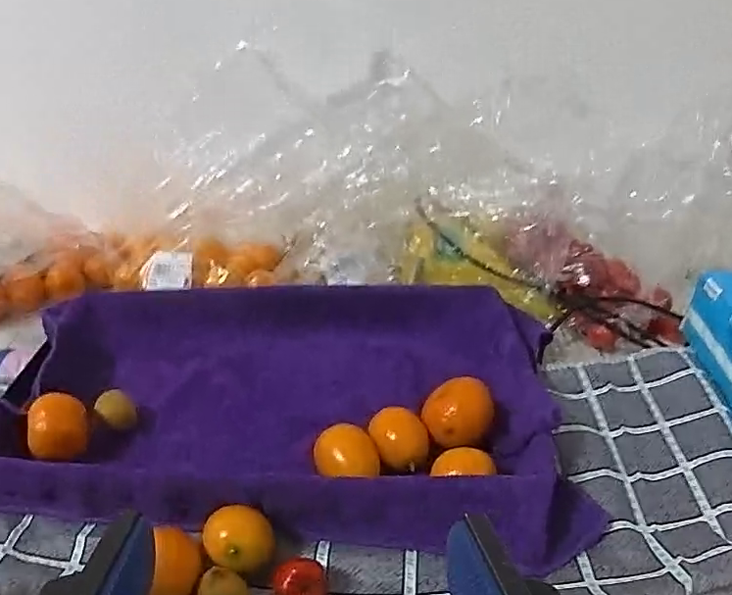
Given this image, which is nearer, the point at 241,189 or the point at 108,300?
the point at 108,300

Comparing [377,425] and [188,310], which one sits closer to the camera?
[377,425]

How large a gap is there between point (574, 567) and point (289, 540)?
13.9cm

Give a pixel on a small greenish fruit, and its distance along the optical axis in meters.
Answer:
(116, 407), 0.341 meters

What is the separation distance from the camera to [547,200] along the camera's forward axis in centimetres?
44.9

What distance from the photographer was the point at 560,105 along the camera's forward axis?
529 millimetres

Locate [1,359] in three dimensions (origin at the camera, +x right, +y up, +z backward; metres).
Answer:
(-0.295, -0.044, -0.426)

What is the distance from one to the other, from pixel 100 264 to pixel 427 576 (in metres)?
0.440

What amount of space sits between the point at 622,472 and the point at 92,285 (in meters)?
0.489

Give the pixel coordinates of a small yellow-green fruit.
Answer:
[223, 593]

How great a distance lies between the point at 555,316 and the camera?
45.6 centimetres

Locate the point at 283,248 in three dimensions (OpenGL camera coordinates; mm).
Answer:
(-71, 43, -525)

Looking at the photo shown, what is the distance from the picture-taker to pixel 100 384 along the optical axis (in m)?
0.397

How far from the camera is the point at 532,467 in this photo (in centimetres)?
28.3

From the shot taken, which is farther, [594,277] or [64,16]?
[64,16]

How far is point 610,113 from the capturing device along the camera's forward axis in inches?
20.84

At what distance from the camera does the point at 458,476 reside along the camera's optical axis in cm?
27.0

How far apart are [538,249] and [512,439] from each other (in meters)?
0.188

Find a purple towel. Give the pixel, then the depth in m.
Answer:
(290,351), 0.430 m

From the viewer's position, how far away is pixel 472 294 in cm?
43.8

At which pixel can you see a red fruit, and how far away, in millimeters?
(300, 583), 238 millimeters
